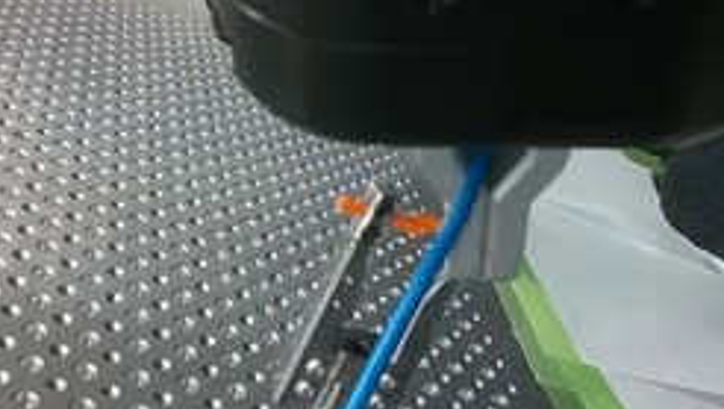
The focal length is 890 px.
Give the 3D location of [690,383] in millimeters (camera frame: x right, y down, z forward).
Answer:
(203, 111, 542)

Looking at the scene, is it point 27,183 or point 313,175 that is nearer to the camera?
point 27,183

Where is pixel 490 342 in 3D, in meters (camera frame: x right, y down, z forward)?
(0.071, 0.077, 0.491)

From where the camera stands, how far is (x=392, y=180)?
631 millimetres

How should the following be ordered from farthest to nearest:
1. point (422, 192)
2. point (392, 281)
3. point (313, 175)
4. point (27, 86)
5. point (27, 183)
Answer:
point (422, 192), point (313, 175), point (27, 86), point (392, 281), point (27, 183)

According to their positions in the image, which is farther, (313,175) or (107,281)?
(313,175)

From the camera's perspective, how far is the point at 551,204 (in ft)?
2.398

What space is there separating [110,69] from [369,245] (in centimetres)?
45.5

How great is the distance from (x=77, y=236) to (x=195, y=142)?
14.7 cm

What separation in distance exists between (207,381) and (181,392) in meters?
0.015

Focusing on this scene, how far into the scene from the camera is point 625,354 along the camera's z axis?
1.784 feet

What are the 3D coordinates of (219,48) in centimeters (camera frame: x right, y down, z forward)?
(-11.4, -12.5, 72.7)

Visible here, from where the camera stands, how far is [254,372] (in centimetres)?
39.4

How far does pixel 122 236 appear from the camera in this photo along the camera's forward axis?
44.5 centimetres

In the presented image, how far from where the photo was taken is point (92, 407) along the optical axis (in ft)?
1.128

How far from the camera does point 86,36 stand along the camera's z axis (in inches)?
25.38

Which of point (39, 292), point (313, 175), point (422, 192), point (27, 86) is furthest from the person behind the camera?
point (422, 192)

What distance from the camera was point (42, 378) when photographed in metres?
0.346

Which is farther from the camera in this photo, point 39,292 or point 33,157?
point 33,157

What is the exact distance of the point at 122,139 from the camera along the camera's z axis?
1.743 feet

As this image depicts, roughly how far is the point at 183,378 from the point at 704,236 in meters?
0.635

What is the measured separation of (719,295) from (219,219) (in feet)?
1.415

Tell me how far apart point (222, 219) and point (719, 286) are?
447 millimetres
